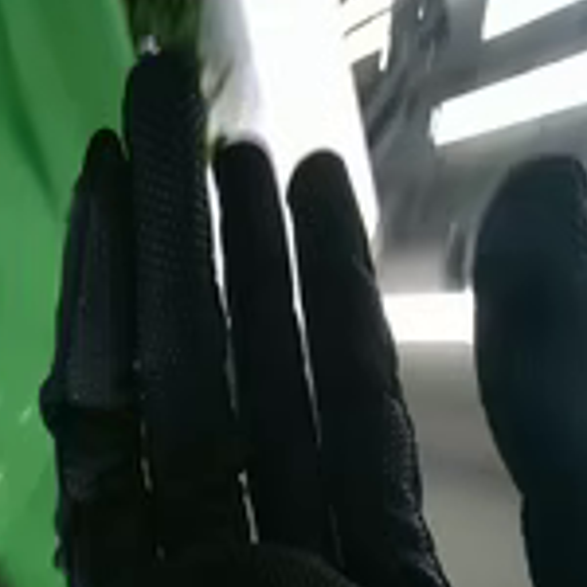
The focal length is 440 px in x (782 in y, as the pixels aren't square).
Camera distance of the spot at [373, 1]? In centimetres, please. -> 232.6
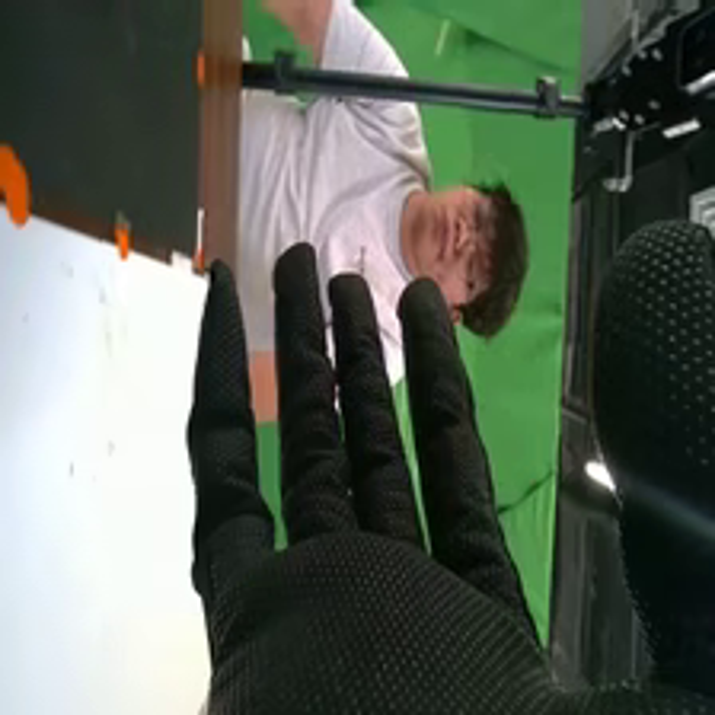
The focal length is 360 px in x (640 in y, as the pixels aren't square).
Camera distance of the spot at [569, 541]? In centimetres, please. -> 273.5
